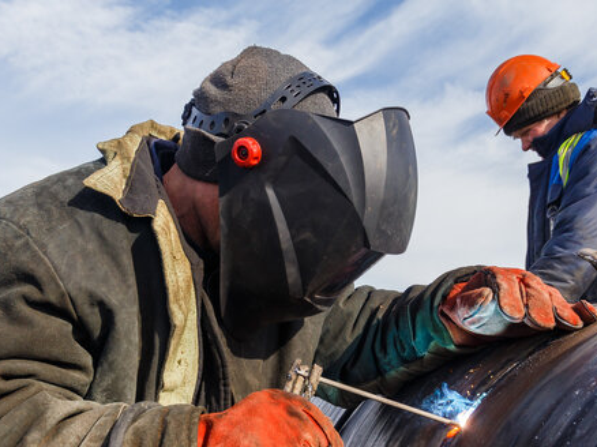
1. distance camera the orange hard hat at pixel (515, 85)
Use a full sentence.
Seen from the camera, the orange hard hat at pixel (515, 85) lies at a depth of 252.0 centimetres.
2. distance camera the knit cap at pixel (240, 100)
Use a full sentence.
Seen from the camera, the knit cap at pixel (240, 100) lies at a depth of 129.5 centimetres.
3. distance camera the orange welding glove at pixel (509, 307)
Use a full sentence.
Seen from the camera, the orange welding glove at pixel (509, 307) lies at a depth of 115.0 centimetres.
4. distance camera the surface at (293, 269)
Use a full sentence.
Seen from the camera, the surface at (293, 269) lies at a depth of 123.9 centimetres.
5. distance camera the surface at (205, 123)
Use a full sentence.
Seen from the camera, the surface at (205, 123) lies at a depth of 129.2 centimetres.
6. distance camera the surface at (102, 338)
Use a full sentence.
Seen from the camera, the surface at (102, 338) lies at a depth of 125.1 centimetres.
